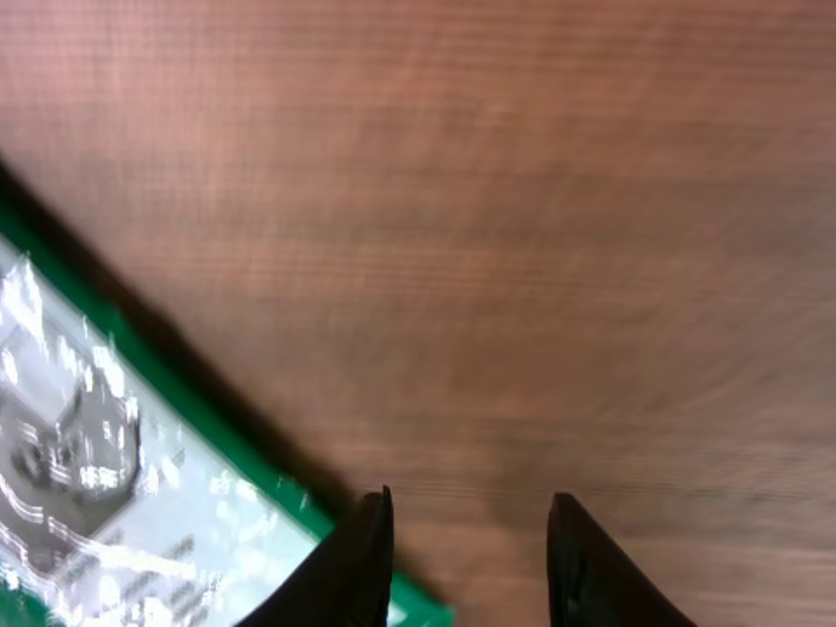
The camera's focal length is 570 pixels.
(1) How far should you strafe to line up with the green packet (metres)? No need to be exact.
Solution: Compared with the fingertips, the green packet sits off to the side by 0.08 m left.
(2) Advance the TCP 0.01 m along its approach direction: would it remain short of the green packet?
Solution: Yes.
